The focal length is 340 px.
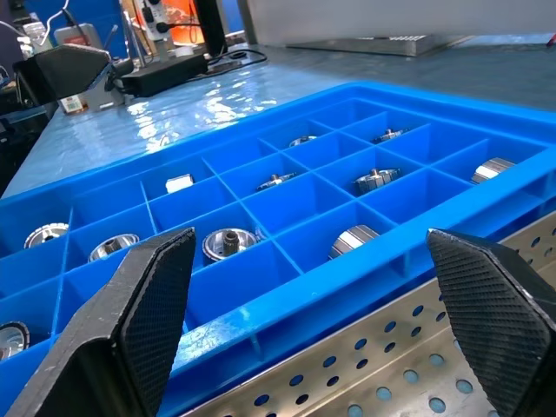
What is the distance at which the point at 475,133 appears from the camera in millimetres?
233

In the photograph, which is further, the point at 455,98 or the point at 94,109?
the point at 94,109

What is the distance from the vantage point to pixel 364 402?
0.145 m

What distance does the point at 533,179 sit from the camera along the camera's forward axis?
15.4 cm

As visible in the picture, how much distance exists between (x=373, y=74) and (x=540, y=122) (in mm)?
428

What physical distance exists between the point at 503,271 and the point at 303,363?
0.266 ft

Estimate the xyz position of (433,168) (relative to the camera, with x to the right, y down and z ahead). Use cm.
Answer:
(10.1, -2.6, 21.3)

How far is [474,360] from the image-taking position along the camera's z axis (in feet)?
0.267

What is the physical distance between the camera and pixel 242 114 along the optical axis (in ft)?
1.795

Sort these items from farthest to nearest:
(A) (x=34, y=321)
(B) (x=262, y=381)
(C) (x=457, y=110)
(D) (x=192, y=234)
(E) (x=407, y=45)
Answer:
(E) (x=407, y=45) > (C) (x=457, y=110) > (A) (x=34, y=321) > (B) (x=262, y=381) > (D) (x=192, y=234)

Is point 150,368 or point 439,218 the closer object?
point 150,368

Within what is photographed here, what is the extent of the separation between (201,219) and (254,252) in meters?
0.054

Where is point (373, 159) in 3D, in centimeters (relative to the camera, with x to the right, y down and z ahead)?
(7.3, -3.6, 24.6)

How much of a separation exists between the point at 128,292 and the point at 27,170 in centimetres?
59.7

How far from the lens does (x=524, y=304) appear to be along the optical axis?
0.217 feet

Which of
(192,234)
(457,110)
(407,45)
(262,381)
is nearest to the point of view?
(192,234)

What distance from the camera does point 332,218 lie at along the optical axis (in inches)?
7.53

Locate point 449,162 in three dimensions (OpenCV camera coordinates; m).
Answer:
(0.114, -0.031, 0.218)

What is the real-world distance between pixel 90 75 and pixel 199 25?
1007 millimetres

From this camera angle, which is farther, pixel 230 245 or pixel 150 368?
pixel 230 245

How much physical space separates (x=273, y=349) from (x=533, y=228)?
131 millimetres

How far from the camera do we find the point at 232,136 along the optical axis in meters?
0.303

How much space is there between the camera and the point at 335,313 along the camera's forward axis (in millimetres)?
136
